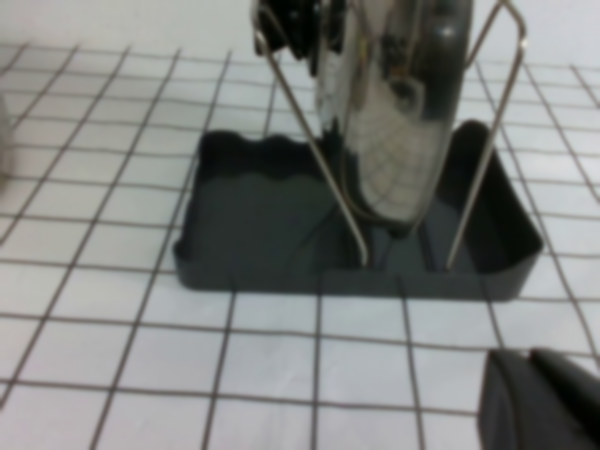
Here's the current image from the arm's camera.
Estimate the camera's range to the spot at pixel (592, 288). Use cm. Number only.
34.9
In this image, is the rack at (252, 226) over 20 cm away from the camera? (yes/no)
Yes
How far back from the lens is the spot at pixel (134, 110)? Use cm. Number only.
47.7
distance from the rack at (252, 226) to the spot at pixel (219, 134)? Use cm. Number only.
8.3
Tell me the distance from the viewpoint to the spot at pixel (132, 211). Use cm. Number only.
38.0
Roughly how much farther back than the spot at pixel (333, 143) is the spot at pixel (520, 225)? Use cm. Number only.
7.1
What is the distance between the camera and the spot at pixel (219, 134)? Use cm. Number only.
41.4
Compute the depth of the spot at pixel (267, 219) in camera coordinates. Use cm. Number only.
37.9
